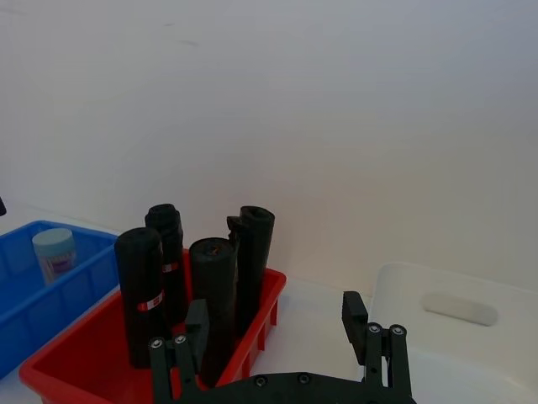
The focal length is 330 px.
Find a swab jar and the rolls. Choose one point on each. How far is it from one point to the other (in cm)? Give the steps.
Swab jar: at (53, 253), depth ≈ 46.3 cm
Rolls: at (141, 279), depth ≈ 32.4 cm
Gap in the image plane ≈ 17.9 cm
Depth gap = 46.3 - 32.4 = 13.9 cm
Straight-line distance = √(gap in the image plane² + depth gap²) = √(17.9² + 13.9²) = 22.7 cm
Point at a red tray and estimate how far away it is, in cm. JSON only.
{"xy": [59, 363], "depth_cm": 31.8}
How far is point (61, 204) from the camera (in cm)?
71.4
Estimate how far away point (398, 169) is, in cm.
42.8
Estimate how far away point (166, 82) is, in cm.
51.0
